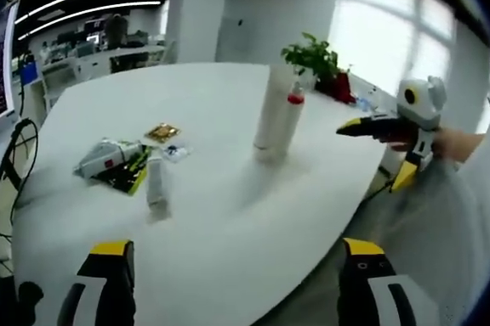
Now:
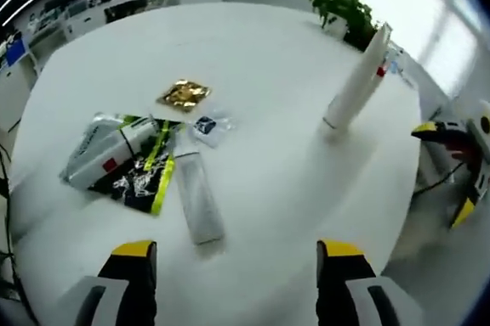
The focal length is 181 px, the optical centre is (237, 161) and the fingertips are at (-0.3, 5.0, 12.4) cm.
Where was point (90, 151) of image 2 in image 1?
[97, 154]
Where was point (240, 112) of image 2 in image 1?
[198, 144]
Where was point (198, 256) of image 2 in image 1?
[150, 220]
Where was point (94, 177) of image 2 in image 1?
[98, 169]
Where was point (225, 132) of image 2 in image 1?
[184, 154]
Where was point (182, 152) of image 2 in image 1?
[152, 158]
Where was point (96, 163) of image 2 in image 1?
[100, 160]
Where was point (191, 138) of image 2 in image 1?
[161, 155]
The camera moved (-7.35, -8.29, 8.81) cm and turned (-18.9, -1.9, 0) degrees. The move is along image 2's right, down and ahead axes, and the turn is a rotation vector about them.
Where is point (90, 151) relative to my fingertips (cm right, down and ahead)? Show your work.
Same point in image 1: (97, 154)
Lens distortion: large, but it has little effect on this depth
With the camera's turn undone = (97, 154) rotated by (18.9, 1.9, 0) degrees = (97, 92)
Shift in y = 92 - 151 = -59 px
Pixels from centre = 92 - 161 = -69 px
Depth = (focal length * move down - pixels from centre * move ahead) / shift = (181 * (-8.29) - (-69) * 8.81) / (-59) = (-1500.49 - (-607.89)) / (-59) = -892.6 / (-59) = 15.1 cm
Right of the camera: about -16.1 cm
Down from the camera: about -1.1 cm
From the fingertips = (right, down, depth) - fingertips = (-16.1, -1.1, 15.1) - (-0.3, 5.0, 12.4) = (-15.8, -6.1, 2.7) cm
Between the fingers? no
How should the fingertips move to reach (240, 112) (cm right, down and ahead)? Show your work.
Same point in image 1: (198, 144)
Lens distortion: small
With the camera's turn undone = (198, 144) rotated by (18.9, 1.9, 0) degrees = (201, 80)
Shift in x = 201 - 240 = -39 px
Pixels from centre = 201 - 237 = -36 px
Depth = (focal length * move right - pixels from centre * move ahead) / shift = (181 * (-7.35) - (-36) * 8.81) / (-39) = (-1330.35 - (-317.16)) / (-39) = -1013.19 / (-39) = 26.0 cm
Right of the camera: about 0.5 cm
Down from the camera: about -7.2 cm
From the fingertips = (right, down, depth) - fingertips = (0.5, -7.2, 26.0) - (-0.3, 5.0, 12.4) = (0.8, -12.2, 13.6) cm
Between the fingers? no
